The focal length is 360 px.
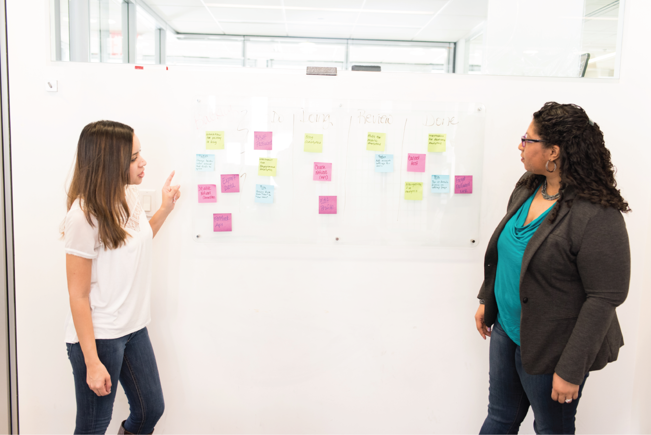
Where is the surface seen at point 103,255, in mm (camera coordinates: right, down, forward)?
(-719, 123, 1166)

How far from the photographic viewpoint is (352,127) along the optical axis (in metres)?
1.59

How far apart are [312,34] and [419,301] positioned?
5.30 feet

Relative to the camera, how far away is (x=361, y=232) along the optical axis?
164 cm

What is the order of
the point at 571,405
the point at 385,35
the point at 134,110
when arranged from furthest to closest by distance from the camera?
the point at 385,35 > the point at 134,110 > the point at 571,405

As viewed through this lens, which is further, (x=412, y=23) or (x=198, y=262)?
(x=412, y=23)

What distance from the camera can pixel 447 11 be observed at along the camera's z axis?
267 cm

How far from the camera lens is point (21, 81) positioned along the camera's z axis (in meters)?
1.52

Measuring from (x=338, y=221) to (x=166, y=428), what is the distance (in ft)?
4.10

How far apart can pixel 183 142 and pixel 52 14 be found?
75 centimetres

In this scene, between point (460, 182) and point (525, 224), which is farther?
point (460, 182)

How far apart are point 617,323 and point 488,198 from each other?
0.67 metres

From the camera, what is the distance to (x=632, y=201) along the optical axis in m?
1.62

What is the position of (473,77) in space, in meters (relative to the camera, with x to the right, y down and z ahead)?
(0.65, -0.61, 1.58)

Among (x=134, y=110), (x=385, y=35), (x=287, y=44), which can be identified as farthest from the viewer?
(x=385, y=35)

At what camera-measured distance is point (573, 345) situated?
1.04 meters

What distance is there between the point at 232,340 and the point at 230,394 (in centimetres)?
26

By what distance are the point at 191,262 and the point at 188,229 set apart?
0.15 metres

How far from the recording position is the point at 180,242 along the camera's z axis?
1.61 meters

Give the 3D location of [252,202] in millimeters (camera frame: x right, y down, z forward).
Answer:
(-328, -66, 1616)

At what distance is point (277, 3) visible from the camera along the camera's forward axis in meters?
2.04

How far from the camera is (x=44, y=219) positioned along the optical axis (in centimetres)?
157

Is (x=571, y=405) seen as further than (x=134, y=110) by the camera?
No
